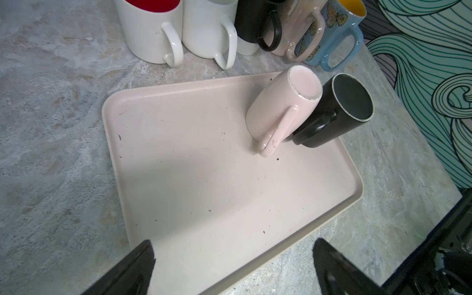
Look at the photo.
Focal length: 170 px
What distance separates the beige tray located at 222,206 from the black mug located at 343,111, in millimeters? Approximately 206 mm.
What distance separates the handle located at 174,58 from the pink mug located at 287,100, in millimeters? Approximately 165 mm.
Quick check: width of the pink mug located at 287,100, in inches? That'd be about 2.7 in.
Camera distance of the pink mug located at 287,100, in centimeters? That's 20.5 cm.
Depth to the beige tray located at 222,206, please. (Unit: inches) That's 9.0 in.
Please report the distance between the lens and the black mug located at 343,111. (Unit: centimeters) 22.5 cm.
